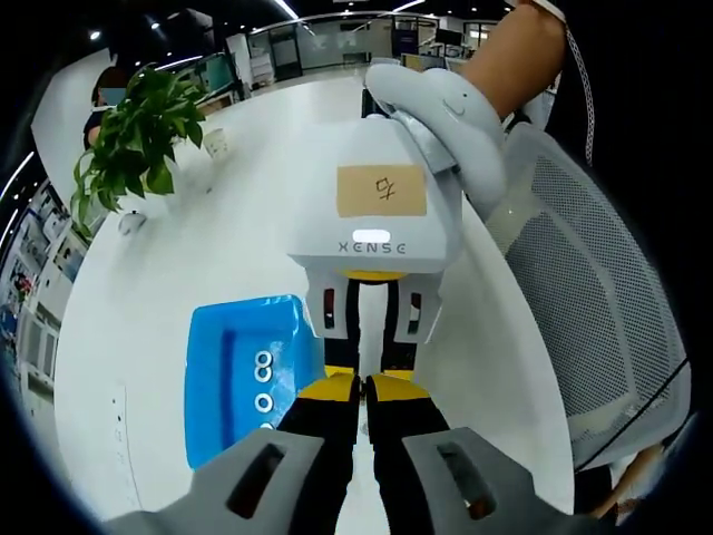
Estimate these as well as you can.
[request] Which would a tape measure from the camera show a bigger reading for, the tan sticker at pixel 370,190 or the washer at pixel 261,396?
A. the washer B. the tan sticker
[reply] A
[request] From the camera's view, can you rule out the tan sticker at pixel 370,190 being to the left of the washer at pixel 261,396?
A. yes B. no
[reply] A
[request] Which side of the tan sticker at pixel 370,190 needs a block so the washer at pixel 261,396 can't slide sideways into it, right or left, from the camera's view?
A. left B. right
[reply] A
